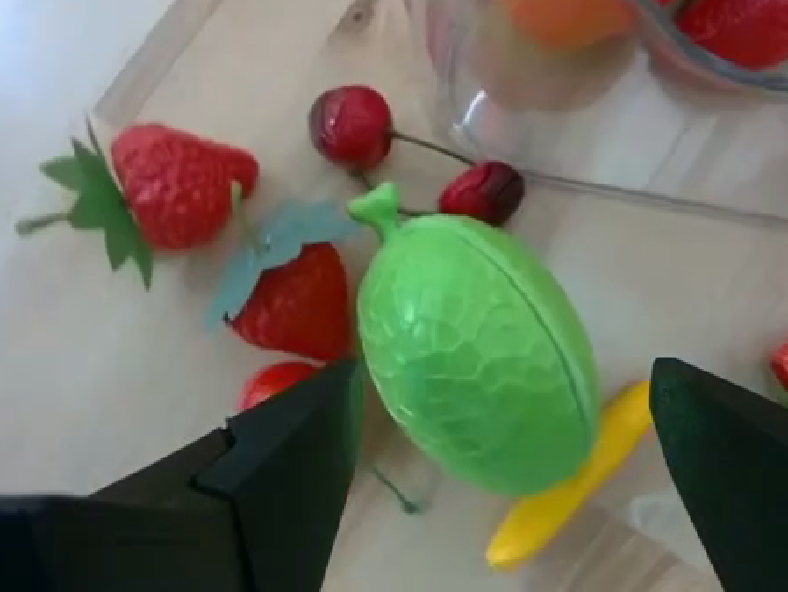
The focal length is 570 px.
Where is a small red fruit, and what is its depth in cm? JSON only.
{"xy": [350, 116], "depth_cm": 14.8}
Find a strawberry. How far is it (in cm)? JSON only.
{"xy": [295, 318], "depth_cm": 13.3}
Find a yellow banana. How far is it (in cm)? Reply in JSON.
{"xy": [541, 513], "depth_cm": 14.8}
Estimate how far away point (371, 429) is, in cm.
15.7
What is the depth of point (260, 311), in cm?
13.1
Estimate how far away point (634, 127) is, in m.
0.172
